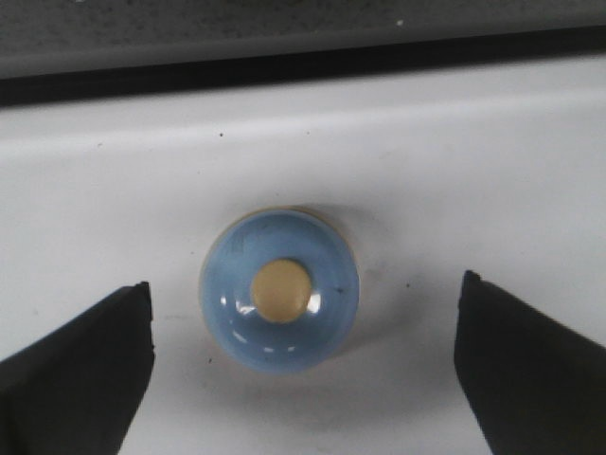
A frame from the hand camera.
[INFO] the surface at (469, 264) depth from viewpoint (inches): 8.0
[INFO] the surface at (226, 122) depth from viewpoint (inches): 8.2
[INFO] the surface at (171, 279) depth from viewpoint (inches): 7.7
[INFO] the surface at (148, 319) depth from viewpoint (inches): 4.2
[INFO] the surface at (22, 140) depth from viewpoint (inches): 7.9
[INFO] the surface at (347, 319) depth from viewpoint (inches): 6.4
